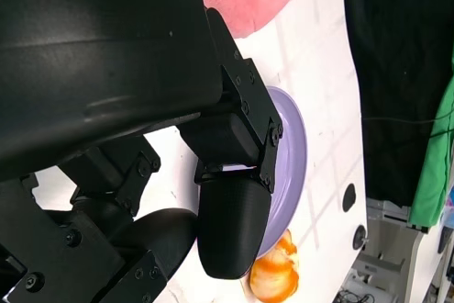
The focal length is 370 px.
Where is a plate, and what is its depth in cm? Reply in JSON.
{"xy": [283, 162], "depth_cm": 45.7}
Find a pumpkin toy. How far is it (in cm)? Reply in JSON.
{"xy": [274, 269], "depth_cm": 44.8}
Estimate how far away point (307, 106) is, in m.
0.493
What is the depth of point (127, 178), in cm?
11.9
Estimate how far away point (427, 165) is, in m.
0.921
